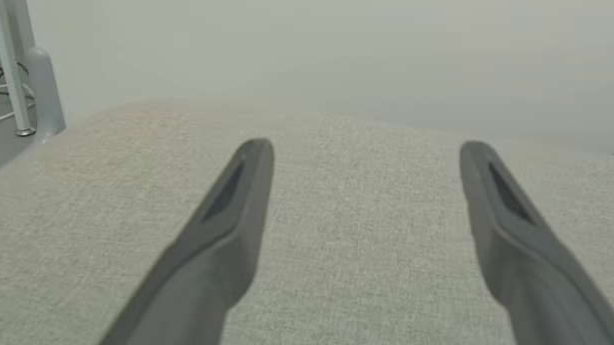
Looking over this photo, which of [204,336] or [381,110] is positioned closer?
[204,336]

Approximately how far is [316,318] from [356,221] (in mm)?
77

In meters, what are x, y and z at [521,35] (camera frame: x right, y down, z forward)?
(0.288, -0.182, 0.613)

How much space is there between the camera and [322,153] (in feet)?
1.24

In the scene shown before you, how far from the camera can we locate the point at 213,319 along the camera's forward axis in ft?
0.26

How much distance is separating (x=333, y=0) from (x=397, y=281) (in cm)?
50.3

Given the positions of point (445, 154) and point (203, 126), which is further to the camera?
point (203, 126)

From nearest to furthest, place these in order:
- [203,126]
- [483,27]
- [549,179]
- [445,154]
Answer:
[549,179] < [445,154] < [203,126] < [483,27]

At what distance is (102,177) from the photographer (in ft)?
1.16

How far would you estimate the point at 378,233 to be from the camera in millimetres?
294

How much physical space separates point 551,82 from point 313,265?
0.52 meters

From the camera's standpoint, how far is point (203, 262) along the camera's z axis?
80 millimetres

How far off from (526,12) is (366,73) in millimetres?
239

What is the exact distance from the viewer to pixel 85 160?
0.38 metres

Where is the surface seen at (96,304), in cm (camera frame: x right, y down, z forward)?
(-9.8, 6.2, 25.7)

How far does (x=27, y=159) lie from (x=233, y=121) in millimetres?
152

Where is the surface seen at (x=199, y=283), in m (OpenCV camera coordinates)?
(-0.015, 0.016, 0.077)

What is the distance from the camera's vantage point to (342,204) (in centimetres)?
32.0

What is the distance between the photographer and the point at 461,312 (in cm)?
24.3

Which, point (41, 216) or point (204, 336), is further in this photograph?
point (41, 216)

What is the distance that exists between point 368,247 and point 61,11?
2.425 feet

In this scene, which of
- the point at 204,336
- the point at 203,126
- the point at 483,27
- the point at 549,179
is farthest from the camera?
the point at 483,27

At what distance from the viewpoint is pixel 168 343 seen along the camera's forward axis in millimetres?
68
